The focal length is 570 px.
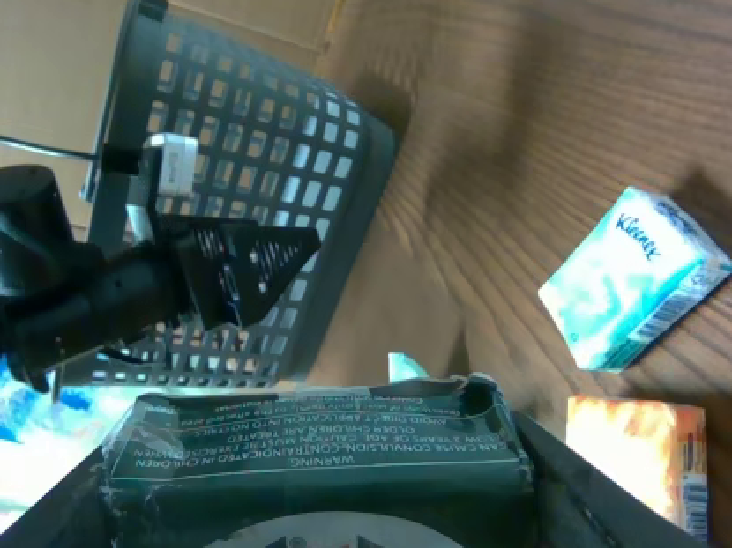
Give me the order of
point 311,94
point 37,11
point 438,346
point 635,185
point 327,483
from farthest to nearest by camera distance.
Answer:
1. point 37,11
2. point 311,94
3. point 438,346
4. point 635,185
5. point 327,483

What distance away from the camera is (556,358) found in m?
0.333

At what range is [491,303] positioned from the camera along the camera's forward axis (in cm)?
39.5

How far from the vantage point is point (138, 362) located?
598mm

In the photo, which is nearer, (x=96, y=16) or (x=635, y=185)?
(x=635, y=185)

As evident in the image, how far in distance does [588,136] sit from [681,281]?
0.127 metres

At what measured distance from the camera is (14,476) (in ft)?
3.597

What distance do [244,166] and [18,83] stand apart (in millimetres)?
507

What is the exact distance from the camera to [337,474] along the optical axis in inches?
2.83

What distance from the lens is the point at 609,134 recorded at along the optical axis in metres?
0.329

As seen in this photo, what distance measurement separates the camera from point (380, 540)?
0.074 meters

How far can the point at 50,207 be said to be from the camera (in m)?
0.314

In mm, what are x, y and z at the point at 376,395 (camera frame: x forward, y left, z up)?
(88, -1, -18)

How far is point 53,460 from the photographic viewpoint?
1109 mm

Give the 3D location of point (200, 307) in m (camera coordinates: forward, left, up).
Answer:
(0.366, 0.109, -0.022)

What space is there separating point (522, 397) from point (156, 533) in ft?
1.005

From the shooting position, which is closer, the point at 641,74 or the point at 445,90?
the point at 641,74

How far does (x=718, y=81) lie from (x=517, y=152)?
137 millimetres

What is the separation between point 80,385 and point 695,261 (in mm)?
582

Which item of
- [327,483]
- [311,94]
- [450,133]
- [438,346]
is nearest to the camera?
[327,483]

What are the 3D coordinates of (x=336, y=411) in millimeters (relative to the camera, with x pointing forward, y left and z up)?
(84, 5, -20)

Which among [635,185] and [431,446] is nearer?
[431,446]

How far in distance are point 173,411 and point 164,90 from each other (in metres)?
0.440
